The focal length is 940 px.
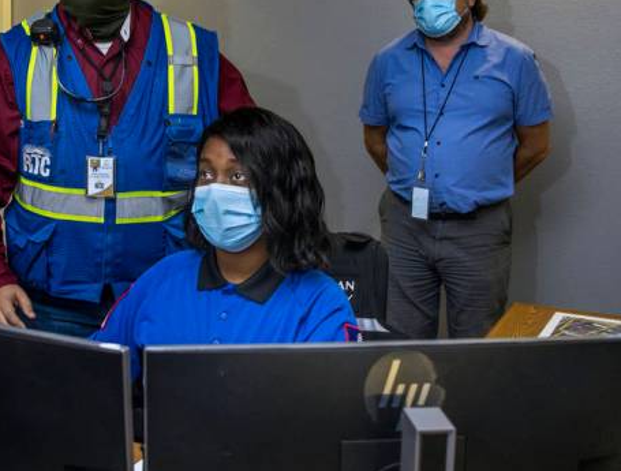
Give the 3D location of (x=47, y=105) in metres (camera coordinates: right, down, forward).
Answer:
(-0.63, -0.31, 2.18)

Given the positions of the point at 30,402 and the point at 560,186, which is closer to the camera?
the point at 30,402

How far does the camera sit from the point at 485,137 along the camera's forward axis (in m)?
3.03

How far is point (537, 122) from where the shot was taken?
10.3 feet

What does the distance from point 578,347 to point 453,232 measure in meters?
2.02

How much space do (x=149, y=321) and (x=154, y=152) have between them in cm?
64

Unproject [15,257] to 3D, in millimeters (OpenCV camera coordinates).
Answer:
(-720, 55, 2248)

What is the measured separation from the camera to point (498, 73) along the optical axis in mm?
3046

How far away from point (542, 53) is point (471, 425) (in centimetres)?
266

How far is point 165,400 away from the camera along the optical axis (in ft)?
3.26

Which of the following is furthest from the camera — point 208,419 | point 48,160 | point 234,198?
point 48,160

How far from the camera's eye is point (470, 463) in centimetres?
107

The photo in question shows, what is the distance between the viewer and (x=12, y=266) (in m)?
2.27

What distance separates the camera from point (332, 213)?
3.86 metres

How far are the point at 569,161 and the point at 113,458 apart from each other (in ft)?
9.15

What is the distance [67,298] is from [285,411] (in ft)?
4.34

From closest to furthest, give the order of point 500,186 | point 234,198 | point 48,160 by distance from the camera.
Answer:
point 234,198, point 48,160, point 500,186

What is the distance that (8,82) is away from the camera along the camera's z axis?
220 cm

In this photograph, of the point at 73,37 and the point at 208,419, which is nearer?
the point at 208,419

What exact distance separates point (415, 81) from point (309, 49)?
30.2 inches

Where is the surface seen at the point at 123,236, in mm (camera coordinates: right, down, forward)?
(-445, 4, 2207)

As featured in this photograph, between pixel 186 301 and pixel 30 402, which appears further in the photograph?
pixel 186 301

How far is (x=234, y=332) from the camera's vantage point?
5.49 feet
